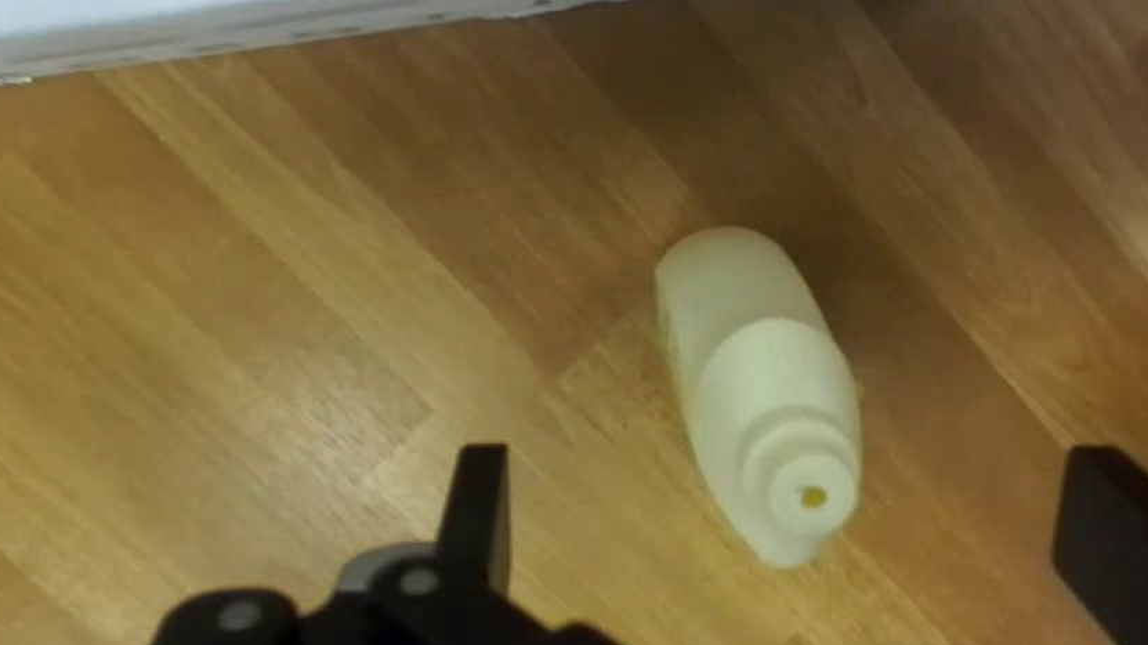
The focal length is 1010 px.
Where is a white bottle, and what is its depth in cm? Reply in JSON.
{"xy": [759, 383], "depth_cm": 15.8}
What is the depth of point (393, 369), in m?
0.237
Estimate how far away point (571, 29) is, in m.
0.216
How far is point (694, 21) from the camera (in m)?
0.216
